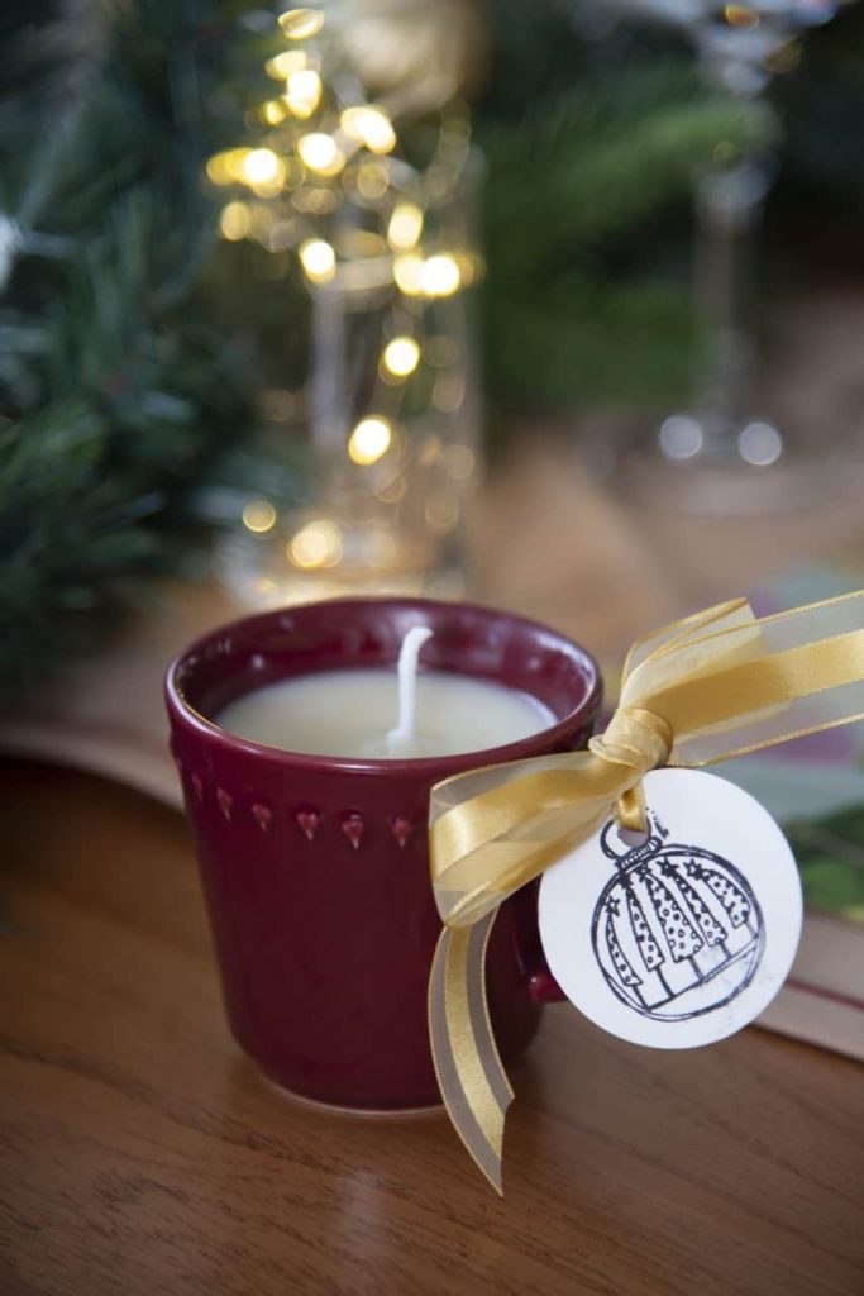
At what distance from the camera does the mug rim appear?
A) 409 millimetres
B) 199 millimetres
=> A
How far is the red ceramic mug at (353, 848) from where the picture was taken?
A) 237 millimetres
B) 414 millimetres
=> B
Is the round paper gift tag more remote from the camera than the surface at (430, 682)?
A) Yes
B) No
=> B
